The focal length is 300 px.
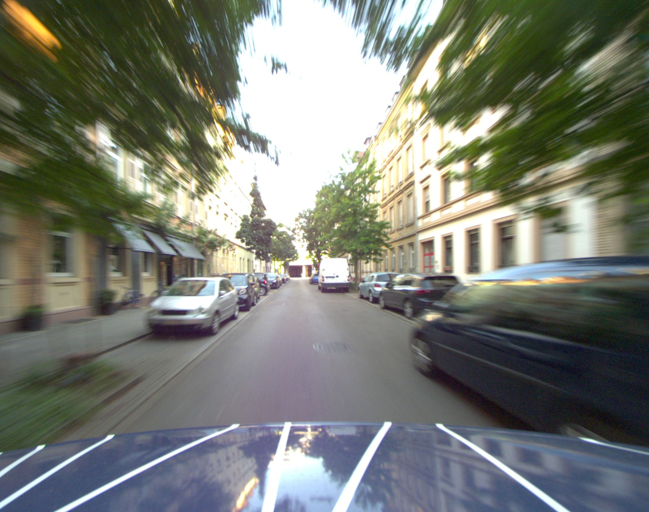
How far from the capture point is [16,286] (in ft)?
20.2

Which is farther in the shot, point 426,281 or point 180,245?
point 180,245

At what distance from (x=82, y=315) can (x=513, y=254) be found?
1622cm

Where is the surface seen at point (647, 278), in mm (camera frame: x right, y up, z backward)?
(7779, -601, -8300)

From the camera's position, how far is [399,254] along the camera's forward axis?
25.2 metres

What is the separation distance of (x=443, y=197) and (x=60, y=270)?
18.1m

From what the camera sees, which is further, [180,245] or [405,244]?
[405,244]

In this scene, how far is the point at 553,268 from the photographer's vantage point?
10841 mm

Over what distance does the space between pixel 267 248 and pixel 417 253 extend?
11.1m

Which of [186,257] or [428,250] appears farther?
[428,250]

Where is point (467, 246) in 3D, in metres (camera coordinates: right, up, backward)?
(6.78, 0.40, -15.49)

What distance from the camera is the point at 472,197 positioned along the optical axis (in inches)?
244

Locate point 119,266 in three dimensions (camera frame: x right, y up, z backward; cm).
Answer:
(-805, -41, -1058)

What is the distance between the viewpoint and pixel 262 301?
54.2ft

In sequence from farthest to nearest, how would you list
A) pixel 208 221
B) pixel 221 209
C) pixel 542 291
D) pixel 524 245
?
pixel 221 209
pixel 208 221
pixel 524 245
pixel 542 291

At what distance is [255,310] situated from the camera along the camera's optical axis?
41.5 ft

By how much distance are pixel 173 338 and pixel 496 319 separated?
6.96 metres

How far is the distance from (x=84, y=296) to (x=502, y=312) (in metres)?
10.7

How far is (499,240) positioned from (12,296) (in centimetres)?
1628

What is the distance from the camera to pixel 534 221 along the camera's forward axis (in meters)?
6.59

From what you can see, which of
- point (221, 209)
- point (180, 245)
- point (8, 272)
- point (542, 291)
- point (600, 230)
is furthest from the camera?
point (221, 209)

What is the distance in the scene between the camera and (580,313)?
7.31 ft

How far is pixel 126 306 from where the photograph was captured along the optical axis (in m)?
10.0
